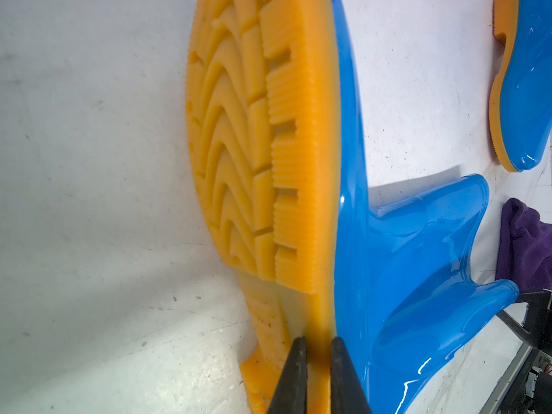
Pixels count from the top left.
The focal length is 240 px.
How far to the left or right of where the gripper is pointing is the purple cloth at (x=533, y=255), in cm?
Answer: 30.3 cm to the right.
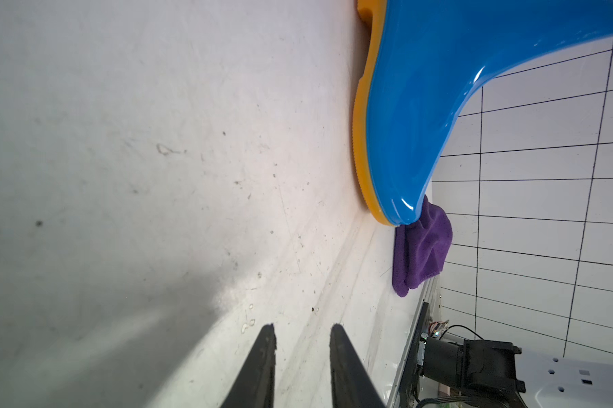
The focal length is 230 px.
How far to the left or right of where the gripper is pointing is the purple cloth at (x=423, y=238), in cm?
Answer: 16.6 cm to the right.
